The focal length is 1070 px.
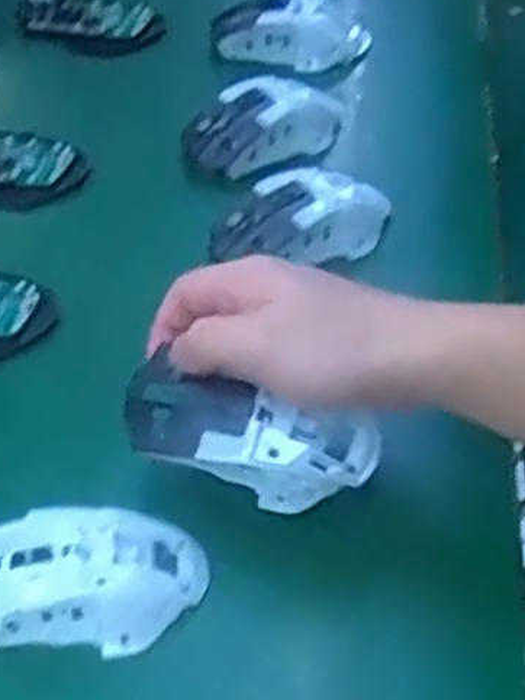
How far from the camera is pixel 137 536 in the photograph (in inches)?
18.84

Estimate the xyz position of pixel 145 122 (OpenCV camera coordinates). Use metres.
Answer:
(-0.082, -0.159, 0.768)

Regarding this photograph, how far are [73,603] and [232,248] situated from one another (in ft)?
0.84

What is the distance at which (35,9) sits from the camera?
85.9 centimetres

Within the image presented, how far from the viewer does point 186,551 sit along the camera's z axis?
1.591 ft

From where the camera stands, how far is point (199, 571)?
0.48 meters

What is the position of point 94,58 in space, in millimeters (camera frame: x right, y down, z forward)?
(-126, -218, 829)

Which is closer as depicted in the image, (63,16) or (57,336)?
(57,336)

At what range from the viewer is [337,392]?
45.5 cm

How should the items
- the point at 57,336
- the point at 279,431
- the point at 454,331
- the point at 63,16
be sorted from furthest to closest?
the point at 63,16, the point at 57,336, the point at 279,431, the point at 454,331

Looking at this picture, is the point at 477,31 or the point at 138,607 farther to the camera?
the point at 477,31

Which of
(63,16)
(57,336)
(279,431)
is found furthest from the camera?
(63,16)

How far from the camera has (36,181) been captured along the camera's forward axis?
2.302 feet

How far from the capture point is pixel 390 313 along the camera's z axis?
0.44 metres

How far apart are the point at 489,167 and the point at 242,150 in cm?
16.2

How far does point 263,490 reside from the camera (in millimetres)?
490

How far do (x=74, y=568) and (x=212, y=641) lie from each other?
0.07 meters

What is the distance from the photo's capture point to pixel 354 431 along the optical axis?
492 millimetres

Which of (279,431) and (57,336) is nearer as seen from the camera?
(279,431)

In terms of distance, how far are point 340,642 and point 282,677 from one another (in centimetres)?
3.2

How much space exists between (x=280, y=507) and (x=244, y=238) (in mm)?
204

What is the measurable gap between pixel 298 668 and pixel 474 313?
0.568 feet

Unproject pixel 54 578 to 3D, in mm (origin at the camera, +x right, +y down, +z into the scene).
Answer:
(-89, 98, 452)
